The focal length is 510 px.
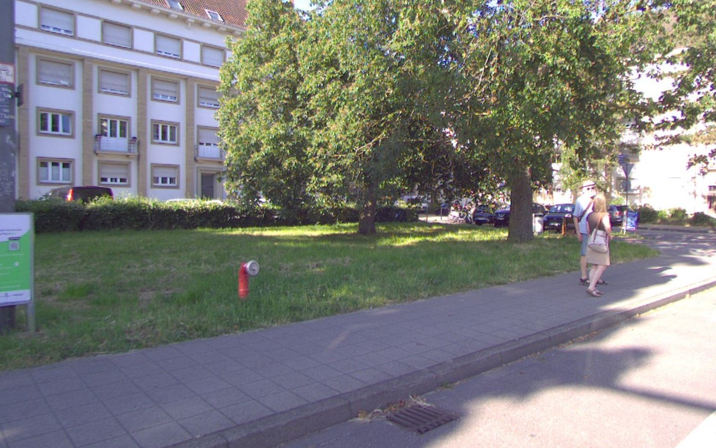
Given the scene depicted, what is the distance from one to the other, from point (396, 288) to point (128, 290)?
4062 mm

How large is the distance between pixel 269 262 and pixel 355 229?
12.5m

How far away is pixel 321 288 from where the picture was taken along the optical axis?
25.3 feet

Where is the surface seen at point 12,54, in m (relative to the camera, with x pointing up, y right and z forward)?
(1.63, -3.46, 5.02)

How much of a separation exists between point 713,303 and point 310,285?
6187mm

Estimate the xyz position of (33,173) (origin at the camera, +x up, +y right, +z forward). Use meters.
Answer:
(3.09, -20.63, 32.17)

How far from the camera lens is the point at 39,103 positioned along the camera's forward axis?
106ft

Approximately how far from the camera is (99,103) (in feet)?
114

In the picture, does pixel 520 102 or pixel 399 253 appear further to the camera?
pixel 399 253

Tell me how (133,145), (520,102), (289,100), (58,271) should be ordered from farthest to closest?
(133,145) → (289,100) → (520,102) → (58,271)

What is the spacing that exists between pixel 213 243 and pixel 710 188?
157ft

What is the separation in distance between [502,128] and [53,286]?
10.6m

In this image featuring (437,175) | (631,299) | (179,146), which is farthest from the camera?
(179,146)

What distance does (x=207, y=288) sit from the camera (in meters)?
7.63

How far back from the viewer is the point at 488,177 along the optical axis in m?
21.4

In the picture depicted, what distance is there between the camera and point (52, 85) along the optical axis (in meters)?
32.7

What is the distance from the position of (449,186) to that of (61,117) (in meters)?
30.4

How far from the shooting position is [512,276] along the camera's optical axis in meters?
9.32

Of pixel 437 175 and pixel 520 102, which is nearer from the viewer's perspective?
pixel 520 102

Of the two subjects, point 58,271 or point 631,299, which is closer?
point 631,299

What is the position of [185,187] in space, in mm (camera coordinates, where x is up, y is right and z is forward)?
(2704, -13312, 39313)

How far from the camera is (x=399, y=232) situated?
2108cm

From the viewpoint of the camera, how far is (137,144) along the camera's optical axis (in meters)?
36.5
